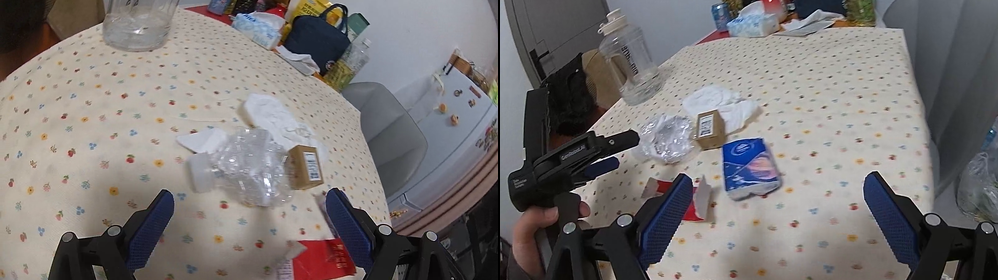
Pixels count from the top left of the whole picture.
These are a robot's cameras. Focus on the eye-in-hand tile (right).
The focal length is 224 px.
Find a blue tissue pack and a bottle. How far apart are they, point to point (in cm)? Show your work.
Blue tissue pack: at (749, 167), depth ≈ 22.2 cm
Bottle: at (631, 64), depth ≈ 42.1 cm
Difference in the image plane ≈ 34.1 cm
Depth difference = 42.1 - 22.2 = 19.9 cm
Straight-line distance = sqrt(difference in the image plane^2 + depth difference^2) = sqrt(34.1^2 + 19.9^2) = 39.5 cm
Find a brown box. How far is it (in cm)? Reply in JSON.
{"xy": [709, 129], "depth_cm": 27.8}
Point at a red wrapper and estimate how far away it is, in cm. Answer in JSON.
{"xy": [699, 211], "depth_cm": 19.1}
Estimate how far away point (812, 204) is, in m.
0.199
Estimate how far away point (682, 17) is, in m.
1.205
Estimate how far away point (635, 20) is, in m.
1.325
